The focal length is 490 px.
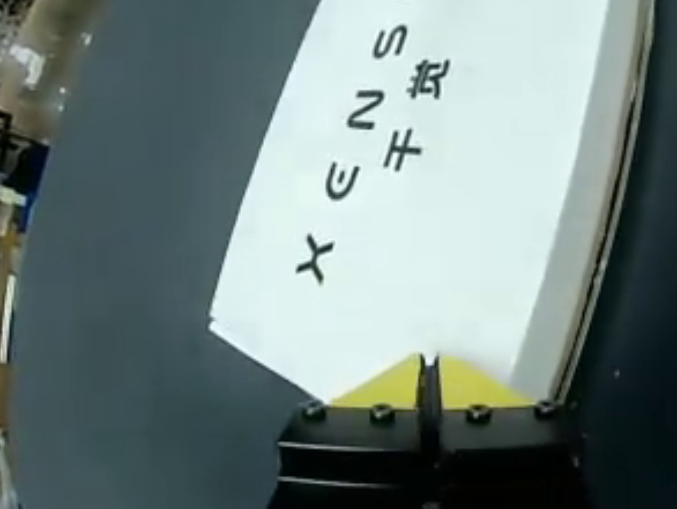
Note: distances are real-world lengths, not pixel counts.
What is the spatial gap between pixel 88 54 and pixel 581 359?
654mm

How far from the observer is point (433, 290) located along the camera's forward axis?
133 millimetres

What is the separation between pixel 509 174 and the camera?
0.405 ft

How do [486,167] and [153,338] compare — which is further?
[153,338]

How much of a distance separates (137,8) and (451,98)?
0.490 m

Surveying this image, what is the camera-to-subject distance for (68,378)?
0.430 meters

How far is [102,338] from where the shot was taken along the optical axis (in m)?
0.383

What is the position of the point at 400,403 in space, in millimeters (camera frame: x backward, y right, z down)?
(-96, 12, 31)

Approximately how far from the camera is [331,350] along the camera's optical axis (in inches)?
5.97

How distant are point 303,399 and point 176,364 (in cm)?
11.4

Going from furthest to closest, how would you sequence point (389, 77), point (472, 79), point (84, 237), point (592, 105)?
point (84, 237) → point (389, 77) → point (472, 79) → point (592, 105)

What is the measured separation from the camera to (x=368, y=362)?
0.141 m

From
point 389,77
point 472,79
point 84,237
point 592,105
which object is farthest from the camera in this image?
point 84,237

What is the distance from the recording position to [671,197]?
14.5 centimetres

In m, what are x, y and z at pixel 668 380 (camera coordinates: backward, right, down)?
(-0.138, 0.112, 0.049)

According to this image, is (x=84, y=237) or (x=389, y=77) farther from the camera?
(x=84, y=237)

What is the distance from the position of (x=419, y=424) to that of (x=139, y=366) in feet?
1.006

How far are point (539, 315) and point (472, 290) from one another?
0.063ft

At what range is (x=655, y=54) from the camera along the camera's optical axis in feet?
0.500

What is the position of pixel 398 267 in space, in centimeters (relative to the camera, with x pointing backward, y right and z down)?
(-14.2, 1.8, 0.4)

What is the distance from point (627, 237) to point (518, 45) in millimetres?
82

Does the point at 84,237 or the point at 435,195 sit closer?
the point at 435,195

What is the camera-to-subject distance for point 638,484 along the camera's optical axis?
0.454 feet
